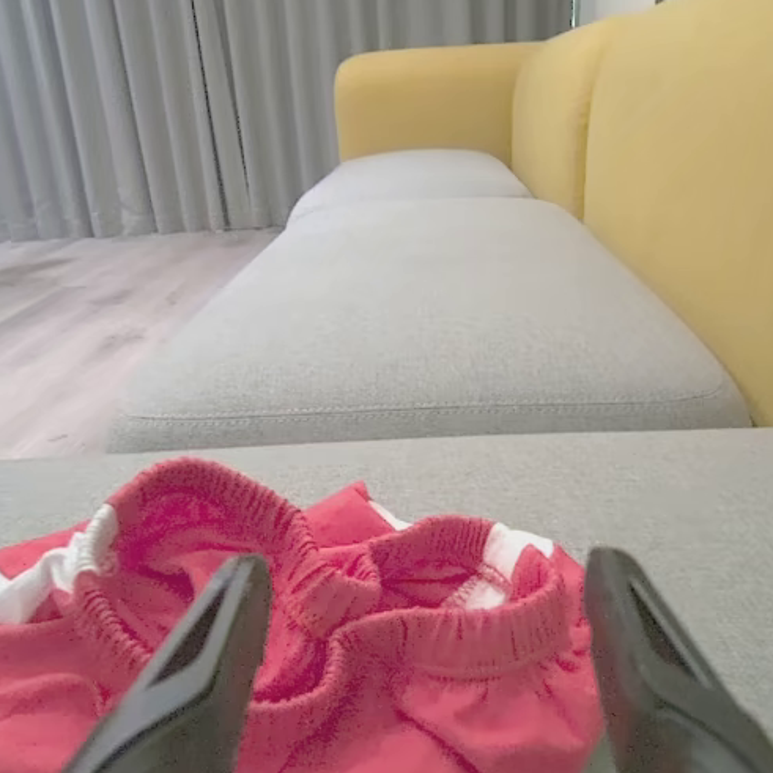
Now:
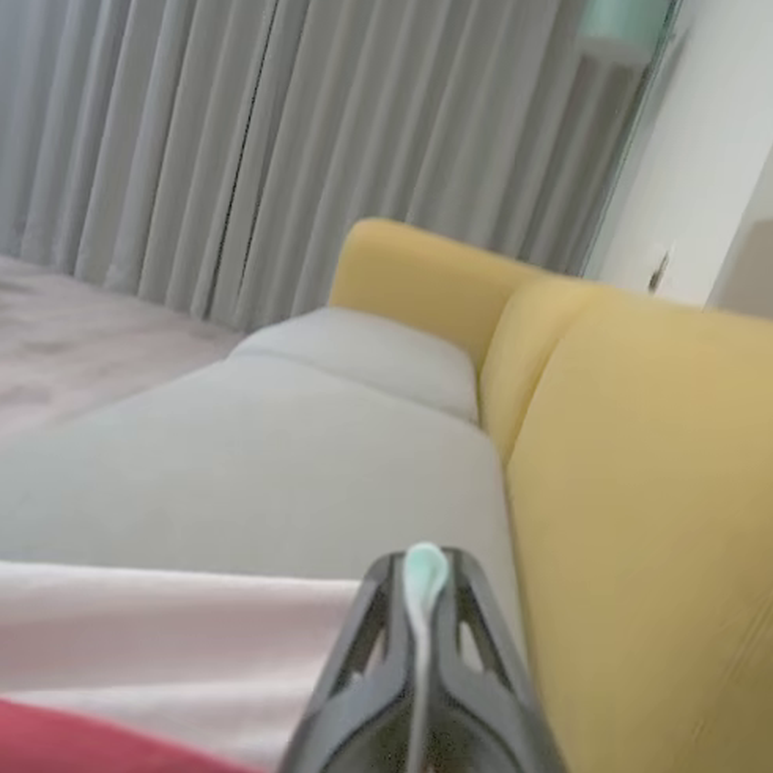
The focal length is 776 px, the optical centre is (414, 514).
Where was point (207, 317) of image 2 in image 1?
[228, 227]
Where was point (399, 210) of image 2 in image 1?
[371, 47]
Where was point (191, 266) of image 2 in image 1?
[195, 183]
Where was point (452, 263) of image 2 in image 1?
[446, 69]
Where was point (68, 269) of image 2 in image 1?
[87, 232]
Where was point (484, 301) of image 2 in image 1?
[491, 95]
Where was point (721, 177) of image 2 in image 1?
out of view
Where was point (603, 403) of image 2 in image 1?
[675, 94]
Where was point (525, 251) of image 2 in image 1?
[510, 37]
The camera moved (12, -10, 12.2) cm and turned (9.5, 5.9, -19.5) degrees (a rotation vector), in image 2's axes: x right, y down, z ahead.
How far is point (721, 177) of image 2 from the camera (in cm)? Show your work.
Match in image 1: out of view, so can't triangulate
Depth ≈ 180.8 cm
